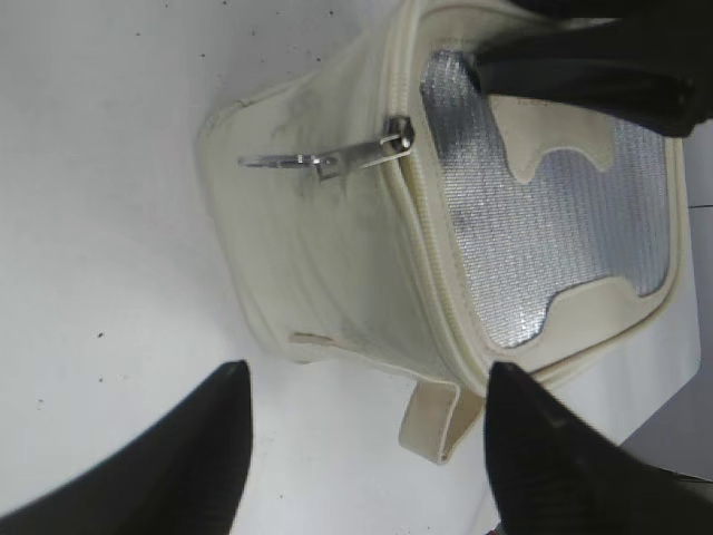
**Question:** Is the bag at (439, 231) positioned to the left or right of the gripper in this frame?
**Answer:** right

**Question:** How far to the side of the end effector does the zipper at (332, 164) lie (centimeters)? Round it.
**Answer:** 1 to the left

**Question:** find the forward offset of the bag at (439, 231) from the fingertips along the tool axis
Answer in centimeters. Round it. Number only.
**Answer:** 5

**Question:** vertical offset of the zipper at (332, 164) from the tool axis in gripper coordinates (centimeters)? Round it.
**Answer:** 4 up

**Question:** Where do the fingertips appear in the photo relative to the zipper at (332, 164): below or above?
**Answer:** below

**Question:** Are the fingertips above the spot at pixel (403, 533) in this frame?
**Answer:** yes

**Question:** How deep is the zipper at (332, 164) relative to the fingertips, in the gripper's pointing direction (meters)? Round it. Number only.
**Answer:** 0.07

